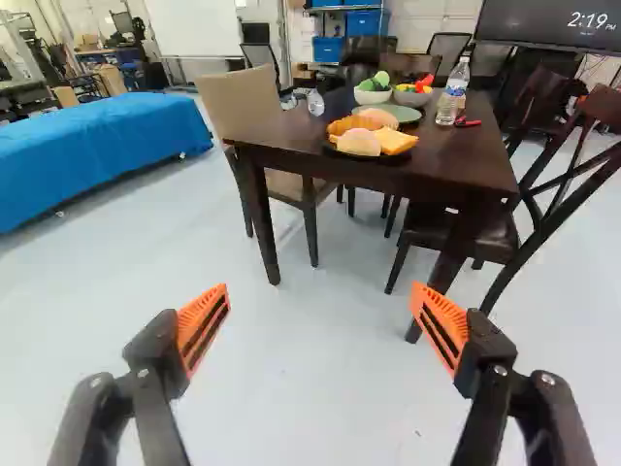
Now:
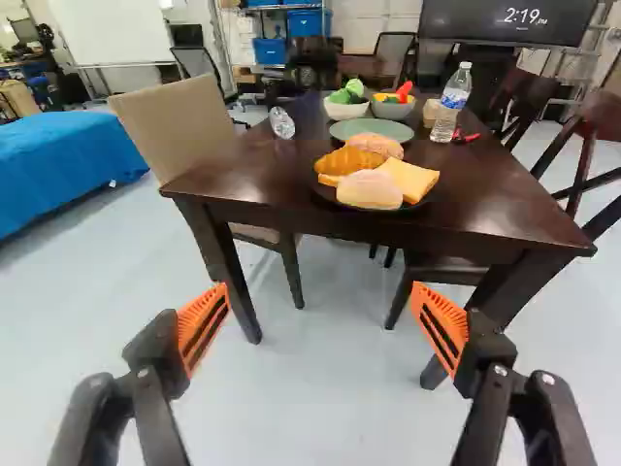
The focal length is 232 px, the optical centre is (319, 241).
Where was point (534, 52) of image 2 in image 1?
[603, 60]
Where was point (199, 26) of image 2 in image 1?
[267, 25]
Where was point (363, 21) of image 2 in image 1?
[420, 22]
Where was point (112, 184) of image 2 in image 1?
[181, 156]
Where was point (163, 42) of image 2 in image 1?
[234, 38]
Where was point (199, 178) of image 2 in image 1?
[248, 134]
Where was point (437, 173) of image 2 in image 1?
[415, 138]
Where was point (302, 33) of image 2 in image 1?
[359, 32]
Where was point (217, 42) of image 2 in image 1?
[281, 40]
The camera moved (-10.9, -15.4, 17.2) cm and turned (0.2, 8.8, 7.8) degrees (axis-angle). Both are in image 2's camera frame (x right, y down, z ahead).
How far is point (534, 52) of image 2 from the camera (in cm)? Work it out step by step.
In image 1: (603, 60)
Lens distortion: too large to triangulate
Depth ≈ 315.8 cm
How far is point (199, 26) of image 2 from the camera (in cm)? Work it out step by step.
In image 1: (267, 25)
Lens distortion: small
Without the rotation = (267, 25) rotated by (-0.2, -8.8, -7.8) degrees = (197, 26)
Parallax in x = 197 - 199 = -2 px, too small to triangulate
Depth ≈ 338.5 cm
